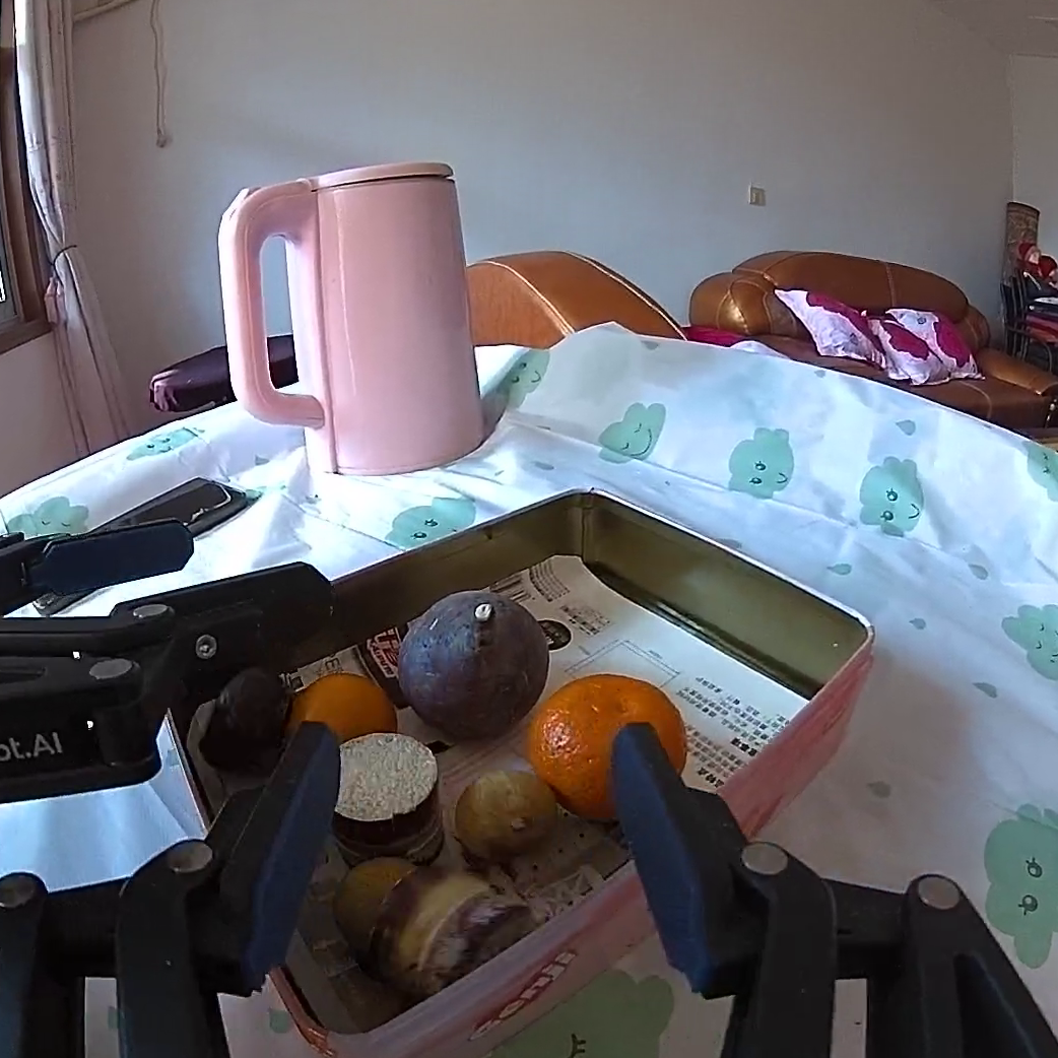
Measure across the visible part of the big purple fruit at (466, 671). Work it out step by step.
Physical size ≈ 4.9 cm
Opposite edges: (420, 718), (528, 610)
Size in the image = √((528 − 420)² + (718 − 610)²) = 153 px
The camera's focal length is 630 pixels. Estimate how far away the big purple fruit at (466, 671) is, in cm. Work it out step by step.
Distance = focal length × physical size / size in the image = 630 × 4.9 / 153 = 20.2 cm
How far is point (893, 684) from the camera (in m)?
0.210
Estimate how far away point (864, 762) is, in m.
0.182
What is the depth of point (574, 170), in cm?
210.2
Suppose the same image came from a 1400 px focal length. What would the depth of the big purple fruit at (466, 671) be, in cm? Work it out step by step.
Distance = focal length × physical size / size in the image = 1400 × 4.9 / 153 = 44.8 cm
